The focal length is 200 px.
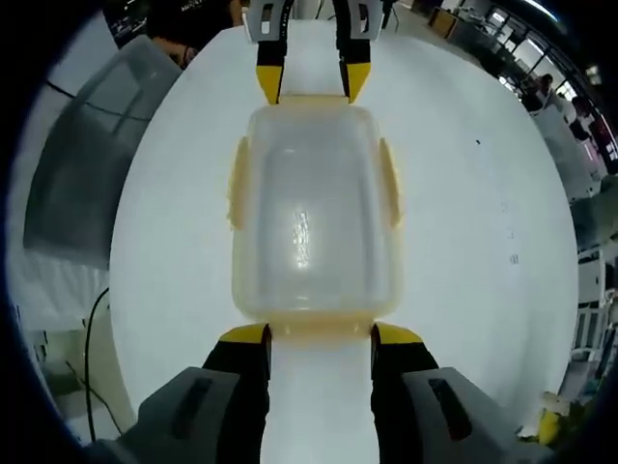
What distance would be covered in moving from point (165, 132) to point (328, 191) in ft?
0.899

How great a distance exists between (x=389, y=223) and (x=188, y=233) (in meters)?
0.215

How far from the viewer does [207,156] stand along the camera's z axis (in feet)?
0.702

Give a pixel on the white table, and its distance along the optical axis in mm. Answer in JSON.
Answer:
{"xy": [483, 242], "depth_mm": 208}

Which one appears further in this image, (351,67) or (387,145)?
(387,145)

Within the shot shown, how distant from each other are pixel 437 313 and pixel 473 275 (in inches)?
2.85

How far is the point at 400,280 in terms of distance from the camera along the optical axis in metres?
0.192

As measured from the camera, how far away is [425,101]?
264mm

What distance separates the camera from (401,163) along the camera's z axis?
22.4 centimetres

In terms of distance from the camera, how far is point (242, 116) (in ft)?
0.758

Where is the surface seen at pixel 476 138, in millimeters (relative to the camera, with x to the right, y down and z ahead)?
(288, -175, 256)

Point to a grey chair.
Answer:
(87, 174)

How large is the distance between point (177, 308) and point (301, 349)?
0.139m

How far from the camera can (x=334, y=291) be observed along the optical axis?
16.8 centimetres

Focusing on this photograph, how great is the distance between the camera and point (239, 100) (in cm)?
23.9

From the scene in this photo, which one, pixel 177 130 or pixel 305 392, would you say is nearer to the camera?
pixel 305 392

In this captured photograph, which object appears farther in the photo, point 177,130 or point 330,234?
point 177,130

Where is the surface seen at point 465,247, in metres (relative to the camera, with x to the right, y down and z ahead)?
(0.183, 0.016, 0.205)

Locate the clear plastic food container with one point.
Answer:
(314, 217)

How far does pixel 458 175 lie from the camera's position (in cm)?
22.9
